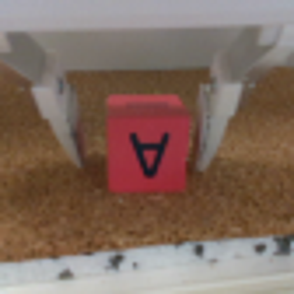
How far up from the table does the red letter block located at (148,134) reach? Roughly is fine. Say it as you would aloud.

thirty-six millimetres

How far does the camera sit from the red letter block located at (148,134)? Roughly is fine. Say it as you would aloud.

one hundred fifty-four millimetres

